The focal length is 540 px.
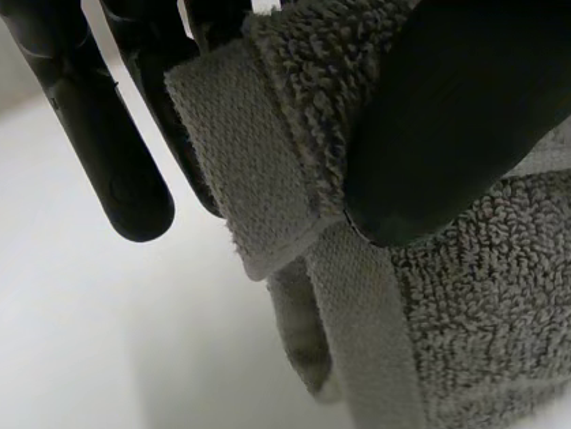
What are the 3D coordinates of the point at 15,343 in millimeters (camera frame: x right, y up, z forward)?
(-148, -71, 294)

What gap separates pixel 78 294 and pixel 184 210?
7.9 cm

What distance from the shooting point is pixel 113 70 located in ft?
2.079

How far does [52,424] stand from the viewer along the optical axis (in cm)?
24.0

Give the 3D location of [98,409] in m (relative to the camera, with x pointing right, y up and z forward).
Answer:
(-0.083, -0.087, 0.237)

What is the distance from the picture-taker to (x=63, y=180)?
16.99 inches

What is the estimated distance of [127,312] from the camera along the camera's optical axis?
0.280 meters

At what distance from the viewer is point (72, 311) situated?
0.298 m

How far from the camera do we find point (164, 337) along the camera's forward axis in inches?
10.13

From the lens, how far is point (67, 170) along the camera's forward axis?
44.2 cm

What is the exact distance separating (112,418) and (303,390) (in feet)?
0.286

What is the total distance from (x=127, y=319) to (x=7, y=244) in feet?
0.530

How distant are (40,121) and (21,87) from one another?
0.093 metres

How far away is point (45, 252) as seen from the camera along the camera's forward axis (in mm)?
355

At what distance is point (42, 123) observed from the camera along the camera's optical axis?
56.4 centimetres

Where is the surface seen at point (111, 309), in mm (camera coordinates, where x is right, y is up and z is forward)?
(-93, -51, 287)
